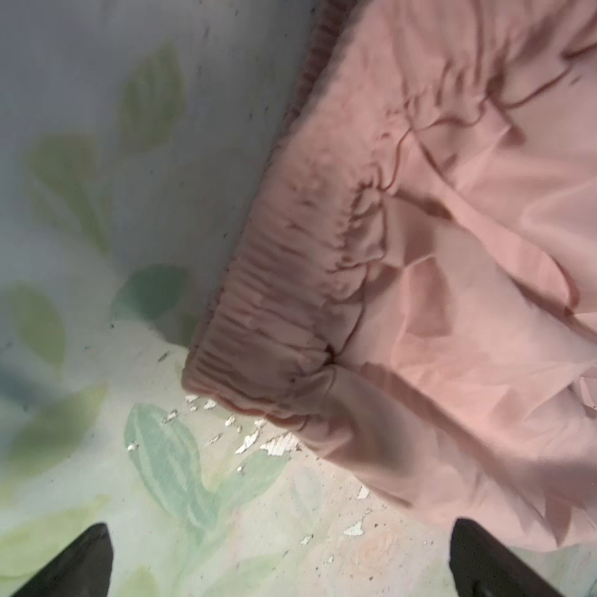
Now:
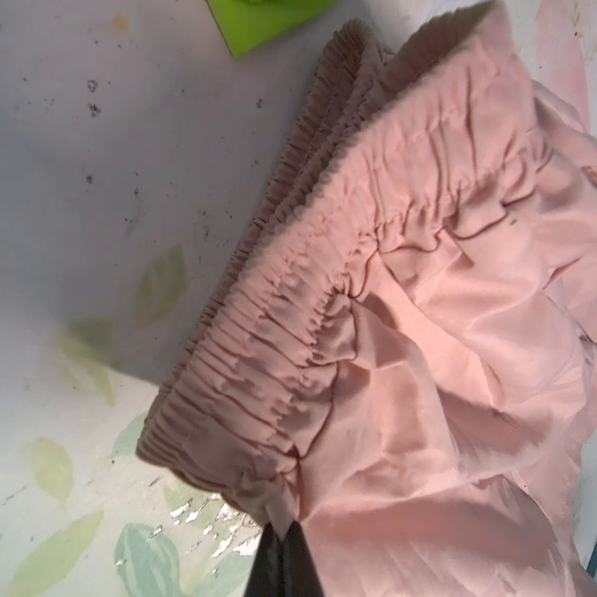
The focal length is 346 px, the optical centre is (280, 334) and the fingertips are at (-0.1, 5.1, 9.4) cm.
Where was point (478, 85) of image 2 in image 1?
out of view
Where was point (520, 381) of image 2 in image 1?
[596, 282]
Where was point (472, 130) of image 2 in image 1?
out of view
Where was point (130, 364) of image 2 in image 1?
[122, 204]
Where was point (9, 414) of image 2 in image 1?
out of view
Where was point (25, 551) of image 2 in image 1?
[20, 421]
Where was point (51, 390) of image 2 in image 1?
[28, 228]
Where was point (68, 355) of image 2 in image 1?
[44, 183]
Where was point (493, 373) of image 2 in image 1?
[564, 272]
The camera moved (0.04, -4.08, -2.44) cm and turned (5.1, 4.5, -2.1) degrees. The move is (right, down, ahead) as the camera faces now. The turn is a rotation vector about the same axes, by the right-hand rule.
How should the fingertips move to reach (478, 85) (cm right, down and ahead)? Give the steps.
In image 1: out of view, so can't triangulate
Estimated depth: about 10.6 cm
Right of the camera: about 6.1 cm
Down from the camera: about -7.2 cm
Offset = (right, down, depth) - fingertips = (6.1, -7.2, 10.6) - (-0.1, 5.1, 9.4) = (6.2, -12.3, 1.2) cm
Between the fingers? no
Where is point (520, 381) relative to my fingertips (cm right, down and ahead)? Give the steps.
In image 1: (596, 282)
Lens distortion: small, but non-square pixels can throw off triangulation
Estimated depth: about 19.8 cm
Right of the camera: about 13.8 cm
Down from the camera: about 2.5 cm
Offset = (right, down, depth) - fingertips = (13.8, 2.5, 19.8) - (-0.1, 5.1, 9.4) = (13.9, -2.6, 10.4) cm
Between the fingers? no
